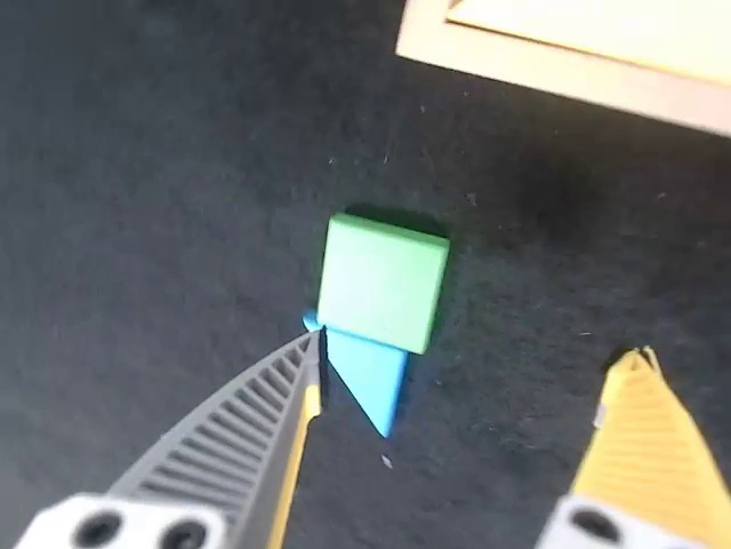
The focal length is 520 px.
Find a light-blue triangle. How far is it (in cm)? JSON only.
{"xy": [369, 366], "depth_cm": 16.7}
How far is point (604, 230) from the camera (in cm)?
14.0
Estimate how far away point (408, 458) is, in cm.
18.5
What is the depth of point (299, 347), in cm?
12.2
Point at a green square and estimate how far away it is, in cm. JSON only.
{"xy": [382, 269], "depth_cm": 15.4}
